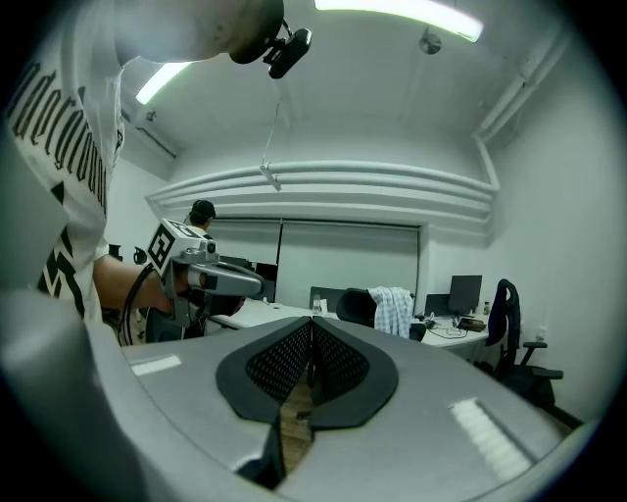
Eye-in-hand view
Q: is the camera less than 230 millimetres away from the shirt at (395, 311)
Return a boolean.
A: False
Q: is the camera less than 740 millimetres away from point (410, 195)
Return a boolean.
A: False
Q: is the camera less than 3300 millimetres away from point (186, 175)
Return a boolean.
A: True
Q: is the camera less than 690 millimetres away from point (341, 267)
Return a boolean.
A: False
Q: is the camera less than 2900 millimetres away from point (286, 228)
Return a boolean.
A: True
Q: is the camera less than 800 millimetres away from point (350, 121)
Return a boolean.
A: False
